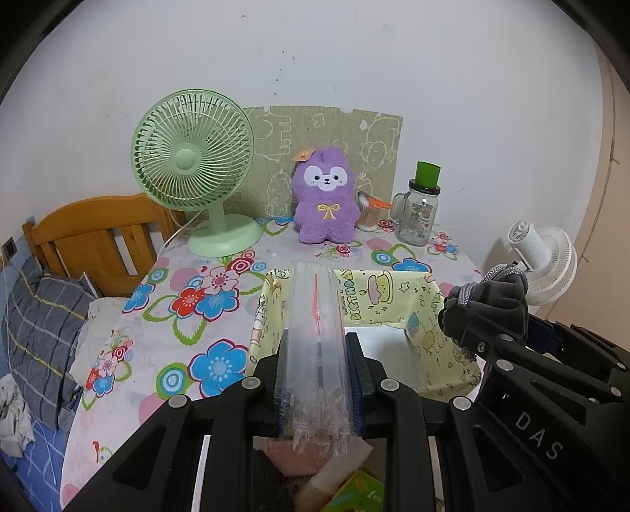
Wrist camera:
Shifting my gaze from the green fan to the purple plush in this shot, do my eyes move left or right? Right
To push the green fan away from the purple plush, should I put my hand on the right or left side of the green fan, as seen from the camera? Right
